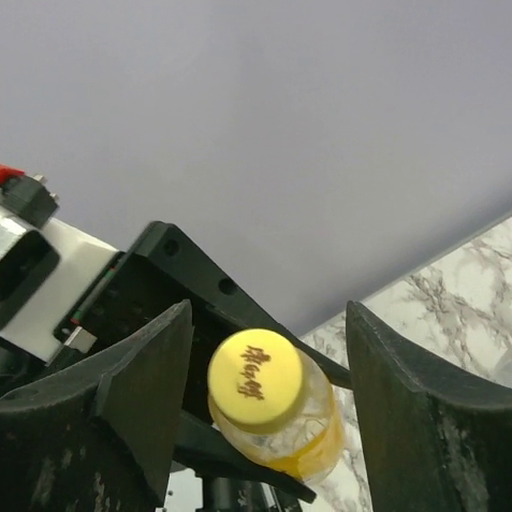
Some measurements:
the yellow cap located at (x=256, y=366) width across = 2.8 cm.
